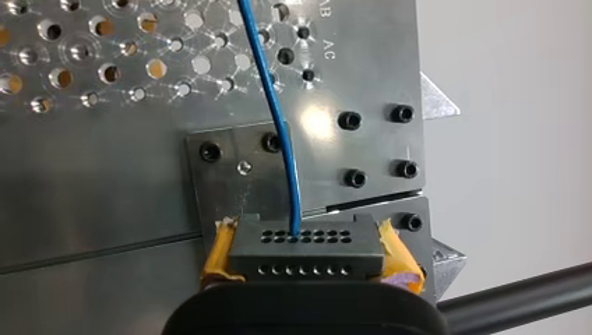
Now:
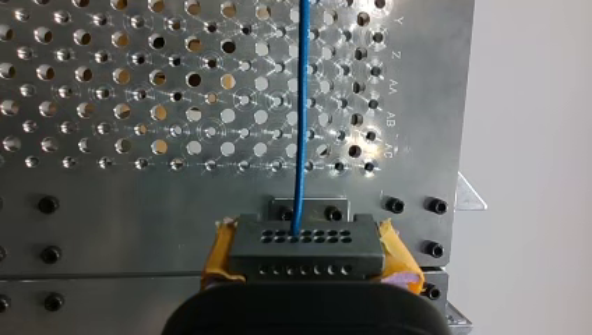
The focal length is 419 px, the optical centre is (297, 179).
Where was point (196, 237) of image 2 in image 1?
[93, 202]
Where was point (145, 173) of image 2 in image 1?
[1, 124]
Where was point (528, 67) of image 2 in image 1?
out of view
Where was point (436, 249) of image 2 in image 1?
[408, 167]
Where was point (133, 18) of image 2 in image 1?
out of view
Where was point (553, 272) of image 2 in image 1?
[544, 181]
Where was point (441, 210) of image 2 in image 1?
[407, 117]
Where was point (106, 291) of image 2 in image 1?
out of view
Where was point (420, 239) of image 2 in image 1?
[388, 159]
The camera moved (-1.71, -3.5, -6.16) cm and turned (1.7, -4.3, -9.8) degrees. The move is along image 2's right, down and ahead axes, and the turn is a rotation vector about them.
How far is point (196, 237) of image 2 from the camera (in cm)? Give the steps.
In image 1: (93, 202)
Lens distortion: small
Corrected for the turn = (93, 202) rotated by (-1.7, 4.3, 9.8) degrees = (128, 182)
Parallax in x = 128 - 196 = -68 px
Pixels from centre = 128 - 297 = -169 px
Depth = (focal length × move right - pixels from centre × move ahead) / parallax = (419 × (-1.71) - (-169) × (-6.16)) / (-68) = (-716.49 - 1041.04) / (-68) = -1757.53 / (-68) = 25.8 cm
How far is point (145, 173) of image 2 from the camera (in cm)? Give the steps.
In image 1: (1, 124)
Lens distortion: small
Corrected for the turn = (1, 124) rotated by (-1.7, 4.3, 9.8) degrees = (59, 94)
Parallax in x = 59 - 145 = -86 px
Pixels from centre = 59 - 297 = -238 px
Depth = (focal length × move right - pixels from centre × move ahead) / parallax = (419 × (-1.71) - (-238) × (-6.16)) / (-86) = (-716.49 - 1466.08) / (-86) = -2182.57 / (-86) = 25.4 cm
